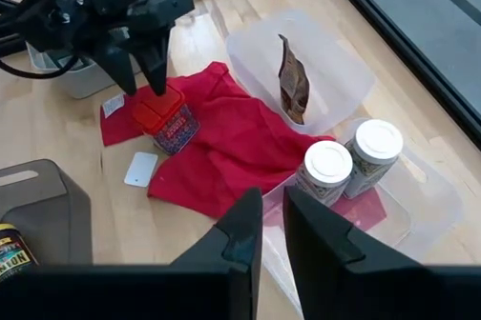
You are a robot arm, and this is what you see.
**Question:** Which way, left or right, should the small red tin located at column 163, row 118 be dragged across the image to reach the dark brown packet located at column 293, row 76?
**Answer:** Right.

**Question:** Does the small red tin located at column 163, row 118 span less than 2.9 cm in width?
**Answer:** Nope.

